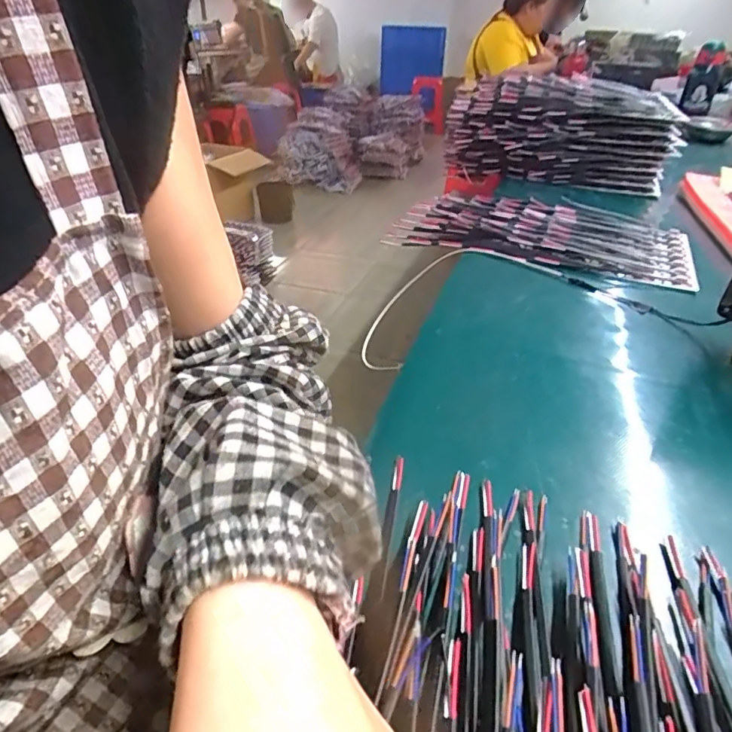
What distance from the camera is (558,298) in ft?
1.826

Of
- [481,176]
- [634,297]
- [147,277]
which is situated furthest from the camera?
[481,176]

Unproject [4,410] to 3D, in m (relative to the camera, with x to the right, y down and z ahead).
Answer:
(-0.101, 0.013, 0.149)

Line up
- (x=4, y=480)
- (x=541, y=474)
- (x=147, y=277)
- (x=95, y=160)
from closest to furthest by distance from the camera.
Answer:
1. (x=4, y=480)
2. (x=95, y=160)
3. (x=147, y=277)
4. (x=541, y=474)

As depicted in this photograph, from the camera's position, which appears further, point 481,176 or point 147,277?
point 481,176

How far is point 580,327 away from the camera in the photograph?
50.3cm

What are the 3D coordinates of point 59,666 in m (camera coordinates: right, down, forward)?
(-0.124, 0.122, 0.216)

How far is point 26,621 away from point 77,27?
0.188 m

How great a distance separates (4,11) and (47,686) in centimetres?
23.2

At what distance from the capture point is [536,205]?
752 mm

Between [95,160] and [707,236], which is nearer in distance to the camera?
[95,160]

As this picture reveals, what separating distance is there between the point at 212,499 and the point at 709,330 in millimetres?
489

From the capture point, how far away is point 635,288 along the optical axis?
60.2cm

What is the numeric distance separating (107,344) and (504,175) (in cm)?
88.1

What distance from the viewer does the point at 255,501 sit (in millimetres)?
185

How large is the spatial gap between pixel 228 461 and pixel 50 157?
112mm

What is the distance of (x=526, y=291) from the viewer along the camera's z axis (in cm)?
55.7

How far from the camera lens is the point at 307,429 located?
0.750 ft

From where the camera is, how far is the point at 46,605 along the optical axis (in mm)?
177

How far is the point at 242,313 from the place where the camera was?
28.9 centimetres

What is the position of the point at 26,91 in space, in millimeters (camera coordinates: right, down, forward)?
(-99, -80, 155)

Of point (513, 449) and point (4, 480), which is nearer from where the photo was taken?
point (4, 480)

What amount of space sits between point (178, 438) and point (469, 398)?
0.238m
